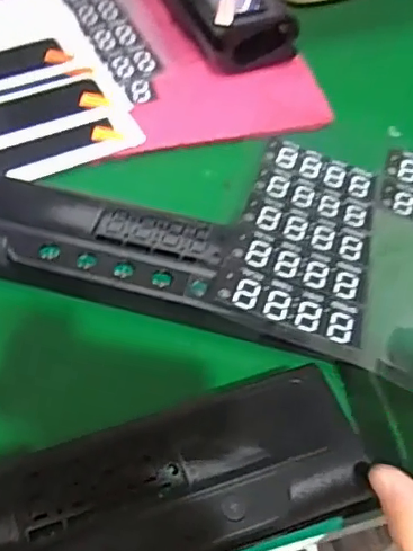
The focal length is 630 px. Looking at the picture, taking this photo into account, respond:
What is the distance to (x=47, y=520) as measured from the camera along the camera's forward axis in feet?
0.827

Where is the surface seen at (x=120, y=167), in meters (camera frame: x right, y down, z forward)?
(-0.059, -0.070, 0.437)

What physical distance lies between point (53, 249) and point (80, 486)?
14.7 centimetres

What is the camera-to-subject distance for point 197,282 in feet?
1.160

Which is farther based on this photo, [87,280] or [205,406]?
[87,280]

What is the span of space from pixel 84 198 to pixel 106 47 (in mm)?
165

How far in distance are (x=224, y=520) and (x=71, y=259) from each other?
0.171 meters

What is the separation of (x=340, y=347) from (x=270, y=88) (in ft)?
0.779

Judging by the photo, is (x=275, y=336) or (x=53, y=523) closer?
(x=53, y=523)

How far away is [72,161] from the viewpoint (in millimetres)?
429

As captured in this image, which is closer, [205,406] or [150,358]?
[205,406]

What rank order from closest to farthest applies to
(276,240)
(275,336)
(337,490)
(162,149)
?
(337,490) → (275,336) → (276,240) → (162,149)

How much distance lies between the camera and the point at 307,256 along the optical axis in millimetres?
367

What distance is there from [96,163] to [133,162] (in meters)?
0.025

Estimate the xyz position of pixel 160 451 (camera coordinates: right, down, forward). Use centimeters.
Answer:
(-2.1, 7.9, 27.6)

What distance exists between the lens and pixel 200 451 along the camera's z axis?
0.278 meters

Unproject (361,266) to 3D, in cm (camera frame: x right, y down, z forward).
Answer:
(8.6, -0.3, 37.4)

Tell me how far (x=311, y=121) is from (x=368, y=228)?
109mm

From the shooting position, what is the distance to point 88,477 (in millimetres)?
263

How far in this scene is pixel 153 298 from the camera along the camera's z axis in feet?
1.146

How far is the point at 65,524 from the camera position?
252mm

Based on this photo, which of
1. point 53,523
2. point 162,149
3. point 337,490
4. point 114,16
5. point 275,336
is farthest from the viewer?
point 114,16

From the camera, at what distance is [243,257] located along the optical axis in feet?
1.154
